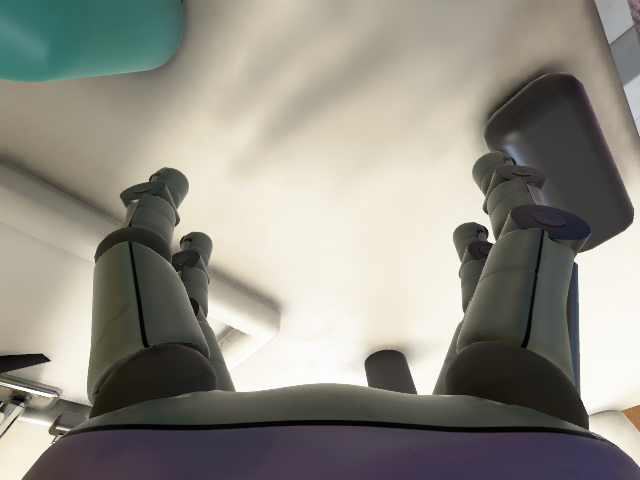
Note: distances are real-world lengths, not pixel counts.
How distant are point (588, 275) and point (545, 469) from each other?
0.397 metres

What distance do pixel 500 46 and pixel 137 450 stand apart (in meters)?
0.252

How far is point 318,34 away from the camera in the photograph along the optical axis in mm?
167

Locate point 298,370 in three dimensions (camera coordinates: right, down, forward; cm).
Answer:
(-3.2, 19.2, 39.0)

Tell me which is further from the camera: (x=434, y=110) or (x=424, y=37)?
(x=434, y=110)

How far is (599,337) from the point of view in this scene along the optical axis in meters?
0.378

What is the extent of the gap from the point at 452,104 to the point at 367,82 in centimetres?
6.5

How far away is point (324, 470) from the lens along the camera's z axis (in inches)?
1.03

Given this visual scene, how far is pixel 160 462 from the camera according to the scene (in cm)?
2.9

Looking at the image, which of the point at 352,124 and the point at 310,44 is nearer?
the point at 310,44

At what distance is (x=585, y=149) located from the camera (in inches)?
7.16

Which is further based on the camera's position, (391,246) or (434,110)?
(391,246)

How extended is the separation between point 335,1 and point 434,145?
0.118m

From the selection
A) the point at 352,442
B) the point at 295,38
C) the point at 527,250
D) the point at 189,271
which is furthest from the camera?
the point at 295,38

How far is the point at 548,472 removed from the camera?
0.090 ft

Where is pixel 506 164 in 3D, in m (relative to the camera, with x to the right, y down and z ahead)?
(0.073, -0.029, 0.104)

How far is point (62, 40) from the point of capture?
3.51 inches

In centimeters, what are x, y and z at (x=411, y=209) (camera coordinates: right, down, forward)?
(8.4, -2.8, 24.3)

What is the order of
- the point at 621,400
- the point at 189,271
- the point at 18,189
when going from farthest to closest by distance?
the point at 621,400
the point at 18,189
the point at 189,271

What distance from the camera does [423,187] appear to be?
0.757ft

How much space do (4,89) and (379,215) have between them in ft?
0.928

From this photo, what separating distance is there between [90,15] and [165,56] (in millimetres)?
75

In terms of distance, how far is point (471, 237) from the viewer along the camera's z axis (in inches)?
5.06
